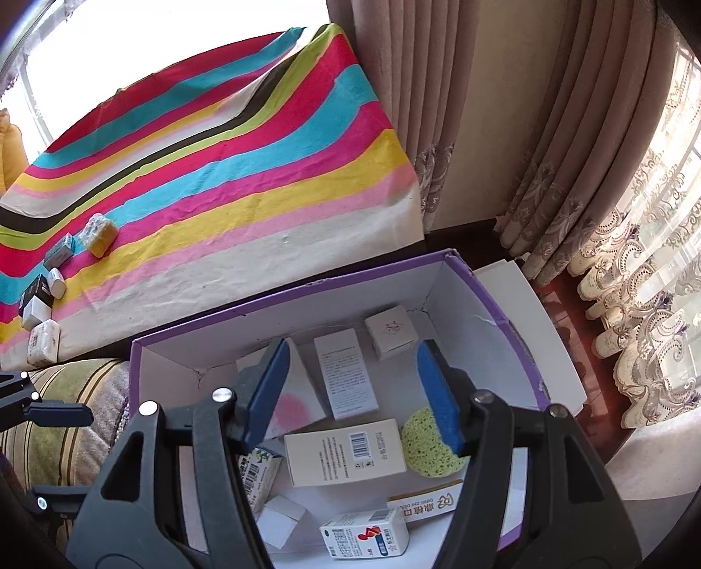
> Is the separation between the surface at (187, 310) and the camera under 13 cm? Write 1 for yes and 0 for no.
0
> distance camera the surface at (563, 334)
81.0 cm
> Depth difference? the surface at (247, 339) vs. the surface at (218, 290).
3.3 cm
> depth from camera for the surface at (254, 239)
23.5 cm
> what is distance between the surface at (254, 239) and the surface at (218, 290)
5.9 cm
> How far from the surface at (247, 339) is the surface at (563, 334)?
110.5 cm
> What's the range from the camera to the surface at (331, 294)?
21.5 cm
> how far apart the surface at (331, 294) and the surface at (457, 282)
10.6 cm
